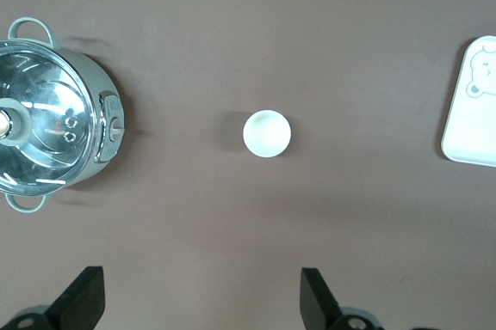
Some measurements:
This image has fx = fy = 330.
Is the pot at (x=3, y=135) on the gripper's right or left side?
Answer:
left
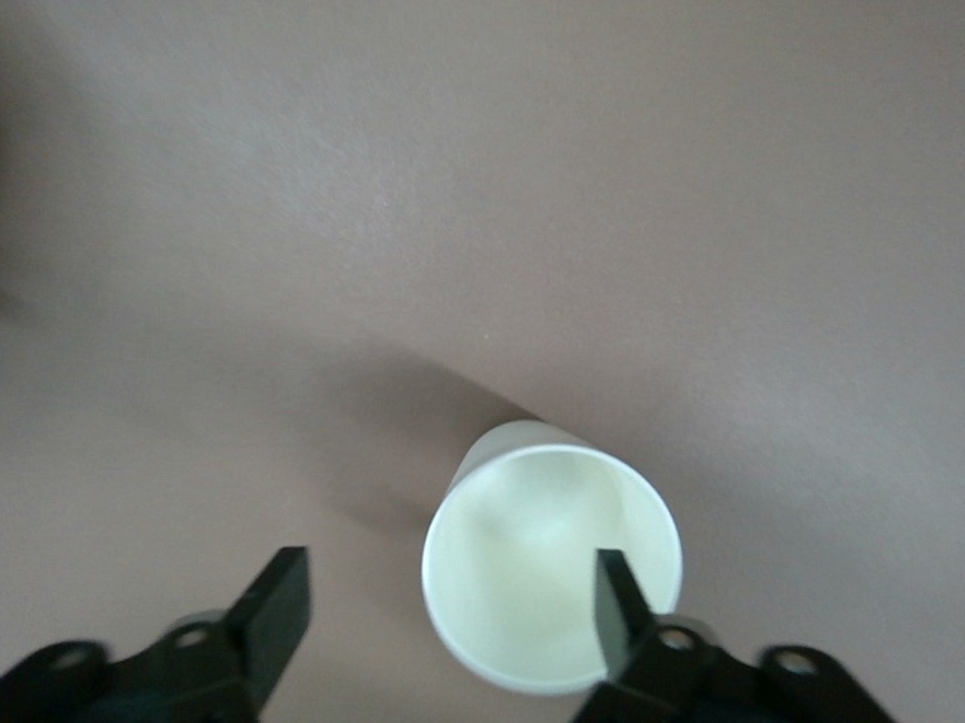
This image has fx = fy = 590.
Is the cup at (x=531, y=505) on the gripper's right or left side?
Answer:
right
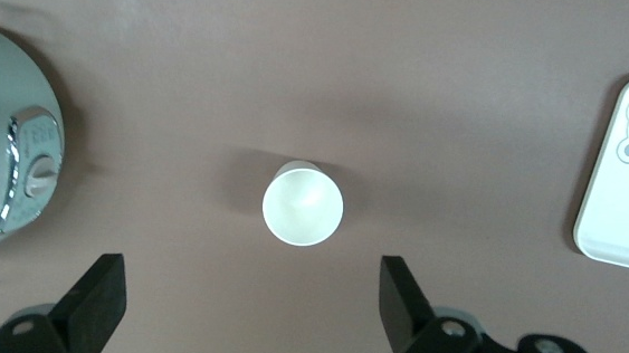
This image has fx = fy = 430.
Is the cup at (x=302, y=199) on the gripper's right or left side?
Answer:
right
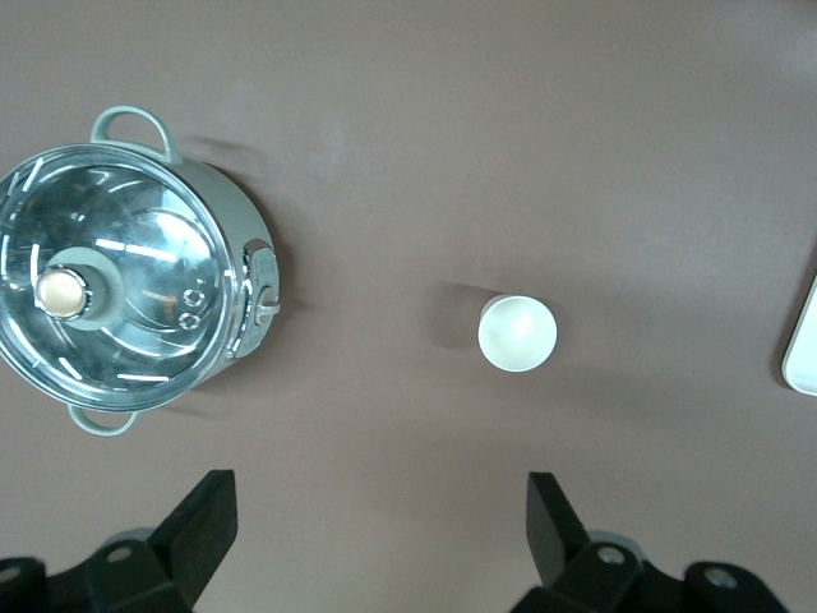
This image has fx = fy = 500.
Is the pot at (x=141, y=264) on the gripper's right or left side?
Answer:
left
